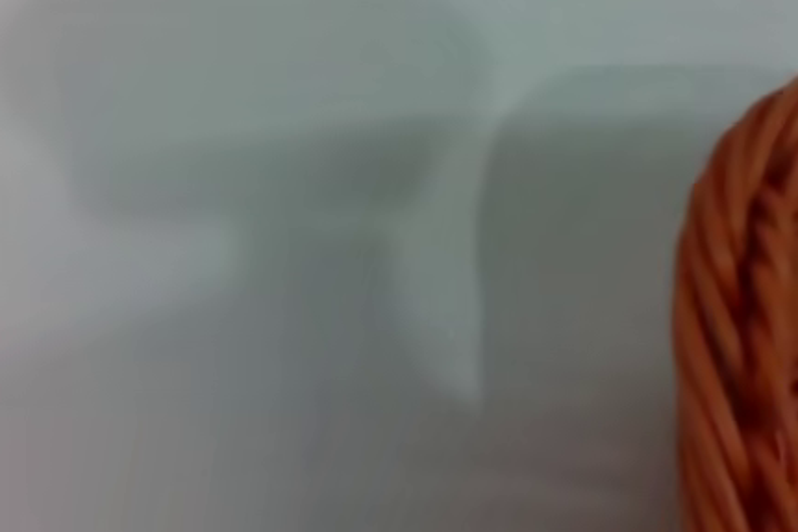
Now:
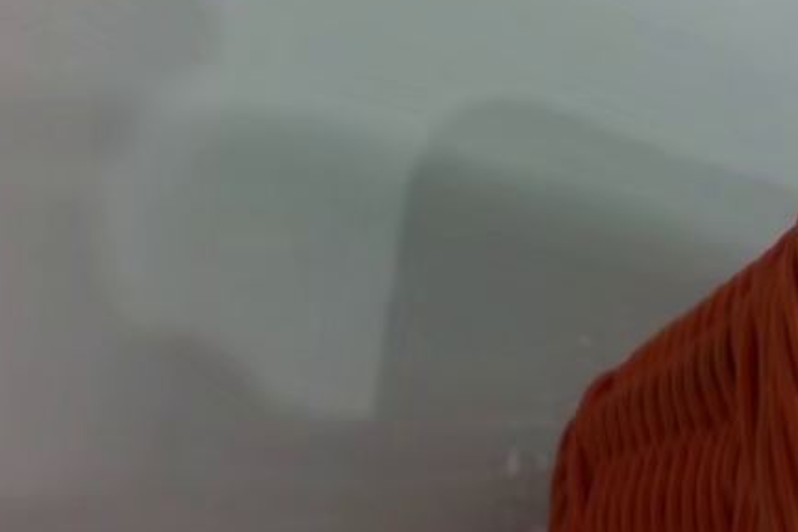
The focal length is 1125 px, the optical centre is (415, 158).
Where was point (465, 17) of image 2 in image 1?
out of view
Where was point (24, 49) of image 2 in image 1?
[199, 65]
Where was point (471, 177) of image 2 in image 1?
[681, 94]
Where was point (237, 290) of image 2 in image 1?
[452, 263]
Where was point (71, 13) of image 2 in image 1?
[235, 20]
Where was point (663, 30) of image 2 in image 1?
out of view
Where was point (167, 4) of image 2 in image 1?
out of view
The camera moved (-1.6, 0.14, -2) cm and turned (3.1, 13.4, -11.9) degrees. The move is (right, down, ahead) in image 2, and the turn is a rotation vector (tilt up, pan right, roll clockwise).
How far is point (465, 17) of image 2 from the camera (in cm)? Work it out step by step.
Match in image 1: out of view, so can't triangulate
Estimated depth ≈ 34.1 cm
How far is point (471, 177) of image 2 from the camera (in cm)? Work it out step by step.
Match in image 1: (681, 94)
Lens distortion: small
With the camera's turn undone = (681, 94) rotated by (-3.1, -13.4, 11.9) degrees = (416, 183)
Shift in x = 416 − 471 = -55 px
Pixels from centre = 416 − 415 = 1 px
Depth = (focal length × move right − pixels from centre × move ahead) ÷ shift = (1125 × (-1.6) − 1 × (-2)) ÷ (-55) = (-1800 − (-2)) ÷ (-55) = -1798 ÷ (-55) = 32.7 cm
